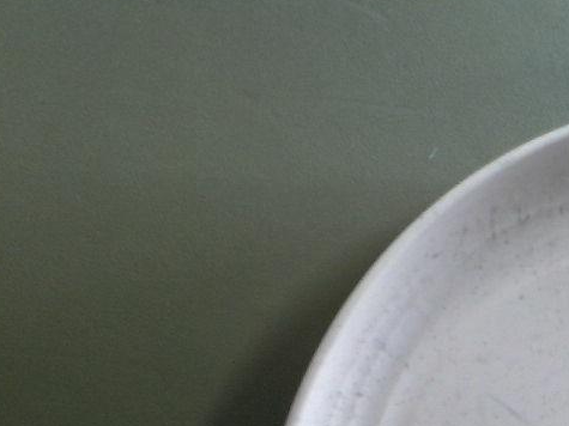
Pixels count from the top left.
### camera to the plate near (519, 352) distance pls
Close to 0.161 metres.

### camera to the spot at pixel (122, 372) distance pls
Close to 0.155 metres.

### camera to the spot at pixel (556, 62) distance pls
Close to 0.171 metres.

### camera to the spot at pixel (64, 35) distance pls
Close to 0.154 metres.

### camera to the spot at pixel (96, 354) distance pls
Close to 0.154 metres.

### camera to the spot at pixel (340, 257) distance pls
Close to 0.162 metres.

